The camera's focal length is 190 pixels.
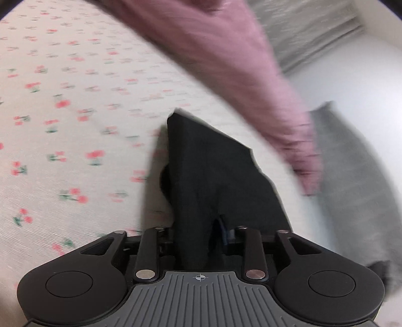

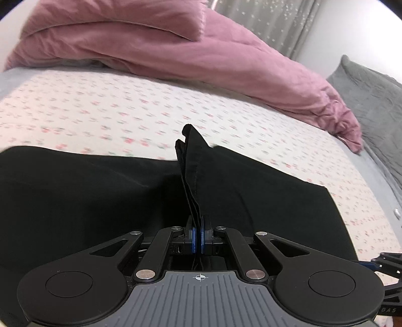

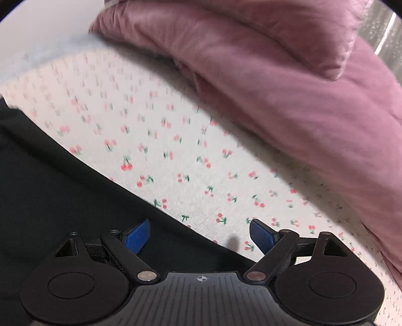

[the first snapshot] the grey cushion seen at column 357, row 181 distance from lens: 96.4 centimetres
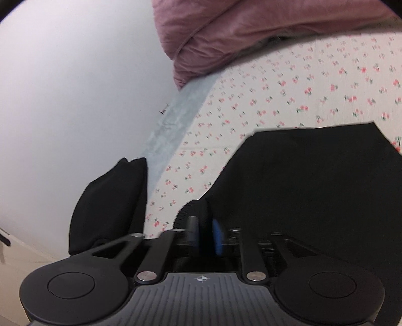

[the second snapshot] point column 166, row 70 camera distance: 45.9 centimetres
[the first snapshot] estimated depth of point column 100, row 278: 5.1 centimetres
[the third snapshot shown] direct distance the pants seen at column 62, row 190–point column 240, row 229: 16.2 centimetres
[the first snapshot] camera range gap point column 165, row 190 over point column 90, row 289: 10.2 centimetres
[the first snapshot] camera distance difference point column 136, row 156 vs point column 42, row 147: 6.2 centimetres
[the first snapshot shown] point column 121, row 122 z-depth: 14.3 centimetres
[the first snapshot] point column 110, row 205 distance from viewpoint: 10.4 centimetres
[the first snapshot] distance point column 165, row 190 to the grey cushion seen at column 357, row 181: 137.8 centimetres
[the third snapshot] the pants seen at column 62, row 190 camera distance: 12.7 centimetres
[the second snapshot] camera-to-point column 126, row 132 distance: 27.0 centimetres
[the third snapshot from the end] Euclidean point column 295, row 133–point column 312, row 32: 219.6 centimetres
